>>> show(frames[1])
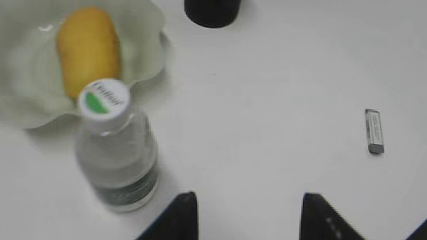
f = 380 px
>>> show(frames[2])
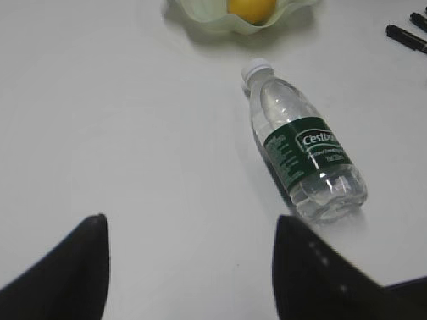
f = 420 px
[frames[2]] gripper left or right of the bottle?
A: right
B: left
B: left
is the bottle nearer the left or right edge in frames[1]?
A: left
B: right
A: left
